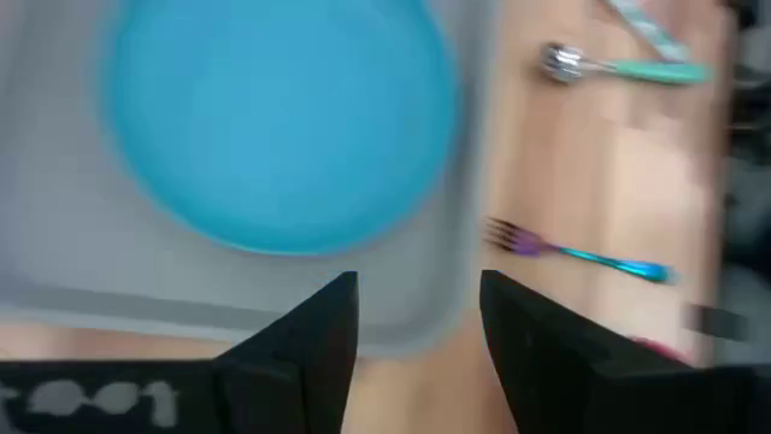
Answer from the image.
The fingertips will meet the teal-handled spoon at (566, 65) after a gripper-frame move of 16.5 centimeters to the right, 6.9 centimeters up and 31.6 centimeters forward.
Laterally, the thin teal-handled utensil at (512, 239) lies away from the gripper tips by 10.1 centimeters to the right.
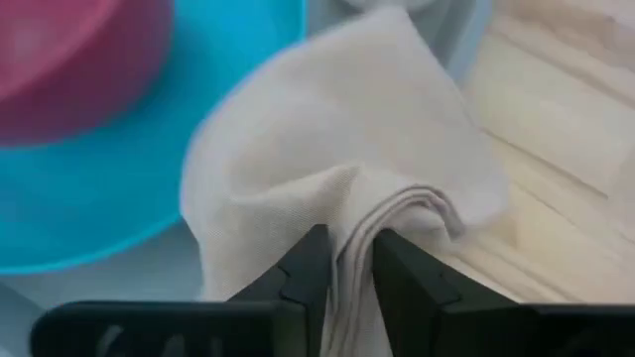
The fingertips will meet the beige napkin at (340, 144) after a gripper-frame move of 0.2 centimeters to the left, 2.3 centimeters up and 3.2 centimeters forward.
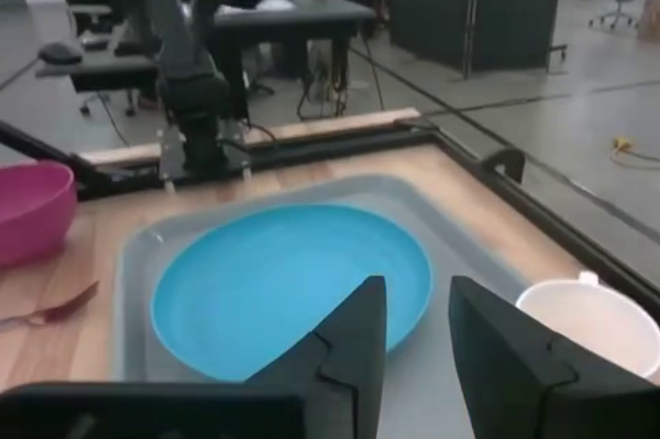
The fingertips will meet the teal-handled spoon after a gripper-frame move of 31.5 centimeters to the left, 17.7 centimeters down and 25.8 centimeters forward.
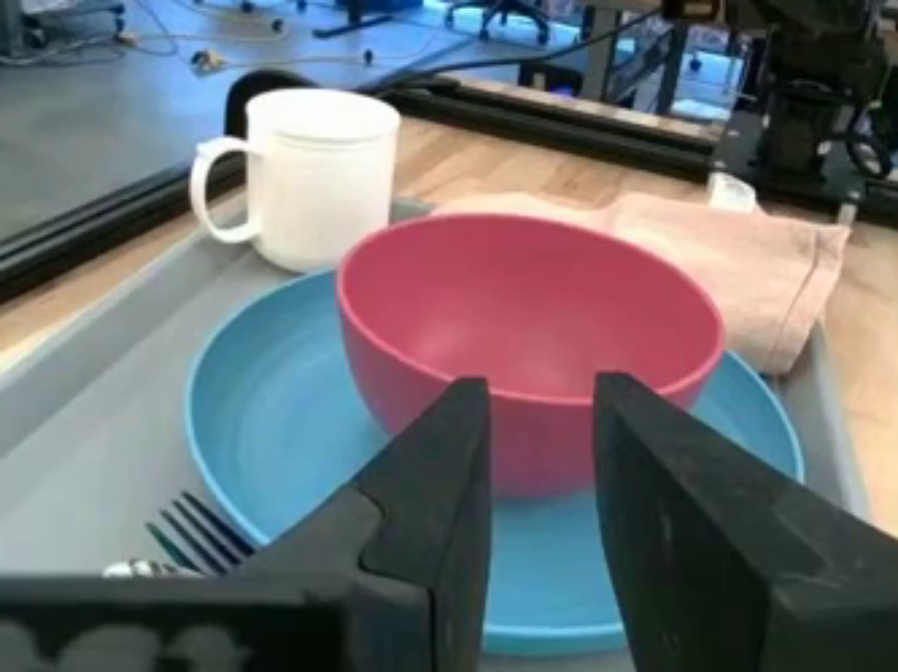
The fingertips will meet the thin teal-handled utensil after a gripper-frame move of 10.9 centimeters to the left, 15.3 centimeters down and 16.9 centimeters forward.
